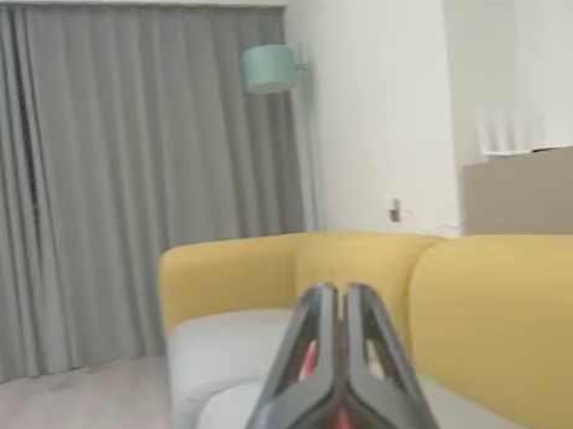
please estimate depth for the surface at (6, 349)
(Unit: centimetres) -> Roughly 330.6cm.
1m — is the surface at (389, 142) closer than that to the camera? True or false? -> false
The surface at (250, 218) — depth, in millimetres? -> The depth is 3658mm.
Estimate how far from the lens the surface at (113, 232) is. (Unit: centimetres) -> Somewhere near 347.4cm.
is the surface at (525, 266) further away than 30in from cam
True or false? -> true
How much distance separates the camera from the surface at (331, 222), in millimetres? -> It's roughly 3201mm from the lens.
